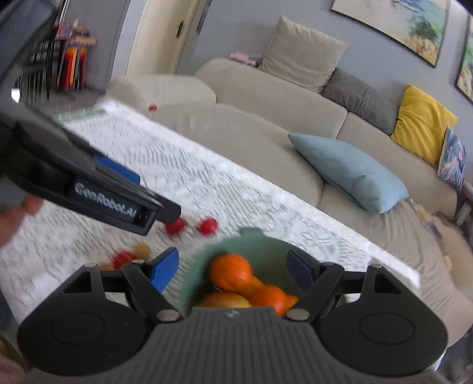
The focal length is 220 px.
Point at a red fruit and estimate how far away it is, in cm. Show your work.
Position in the image: (209, 226)
Edge pixels: (204, 235), (213, 218)
Size in pixels = √((213 − 204)² + (235 − 218)²) = 19 px
Actual size ≈ 3.1 cm
Distance = focal length × actual size / size in pixels = 220 × 3.1 / 19 = 35.9 cm
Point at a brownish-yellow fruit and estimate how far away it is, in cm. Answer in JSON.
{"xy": [219, 299], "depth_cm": 21.4}
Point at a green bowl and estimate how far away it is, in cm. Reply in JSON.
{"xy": [265, 252], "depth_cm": 27.6}
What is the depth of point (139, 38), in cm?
188.0
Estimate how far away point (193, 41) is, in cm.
236.9
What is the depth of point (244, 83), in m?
1.219
